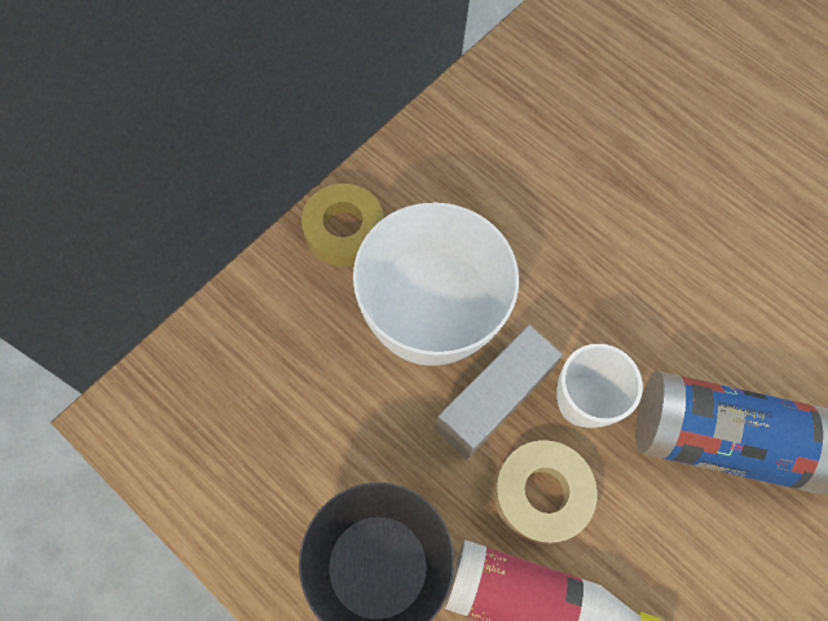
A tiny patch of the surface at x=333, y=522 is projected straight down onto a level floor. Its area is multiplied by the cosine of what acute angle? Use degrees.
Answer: Approx. 79°.
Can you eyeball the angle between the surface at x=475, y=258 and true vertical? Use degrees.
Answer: Approx. 14°.
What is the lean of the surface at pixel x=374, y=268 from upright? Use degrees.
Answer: Approx. 12°.
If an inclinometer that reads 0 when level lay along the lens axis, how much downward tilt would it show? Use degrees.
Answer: Approx. 69°.
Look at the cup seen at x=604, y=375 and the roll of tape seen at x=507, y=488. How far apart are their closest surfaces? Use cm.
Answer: Approx. 1.8 cm.
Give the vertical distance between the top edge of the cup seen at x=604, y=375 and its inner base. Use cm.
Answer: Approx. 5.0 cm.
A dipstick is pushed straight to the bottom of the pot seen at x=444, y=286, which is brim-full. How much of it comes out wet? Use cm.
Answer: Approx. 5.8 cm.
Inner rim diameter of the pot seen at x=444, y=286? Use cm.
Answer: Approx. 11.5 cm.
